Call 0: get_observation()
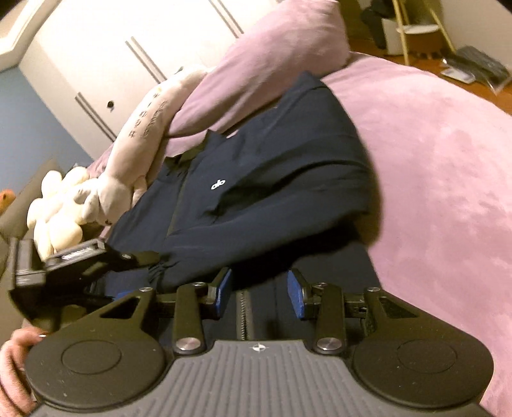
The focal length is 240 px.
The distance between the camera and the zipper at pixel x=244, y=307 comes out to 20.5 centimetres.
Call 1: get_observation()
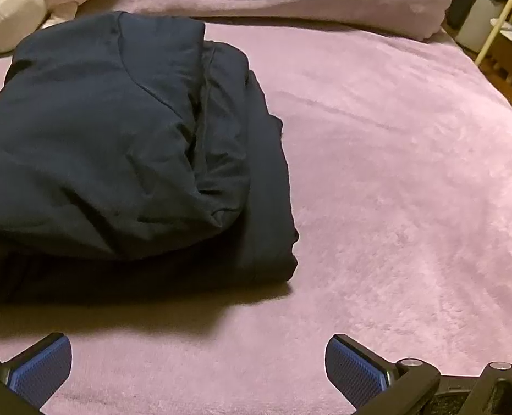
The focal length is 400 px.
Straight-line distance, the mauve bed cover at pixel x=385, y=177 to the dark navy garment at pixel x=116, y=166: 28.3 centimetres.
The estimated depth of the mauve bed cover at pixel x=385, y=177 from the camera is 42.2 centimetres.
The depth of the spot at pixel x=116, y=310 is 28.6 centimetres.
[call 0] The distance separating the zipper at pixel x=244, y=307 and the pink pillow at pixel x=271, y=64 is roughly 53.6 centimetres.
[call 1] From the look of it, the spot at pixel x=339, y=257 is 34.5 centimetres from the camera.
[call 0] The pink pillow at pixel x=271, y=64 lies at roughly 49.4 centimetres from the camera.
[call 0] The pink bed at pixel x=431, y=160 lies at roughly 20.1 centimetres from the camera.
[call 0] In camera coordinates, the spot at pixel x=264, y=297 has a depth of 20.2 centimetres.
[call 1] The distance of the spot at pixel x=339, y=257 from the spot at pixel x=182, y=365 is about 16.0 centimetres.
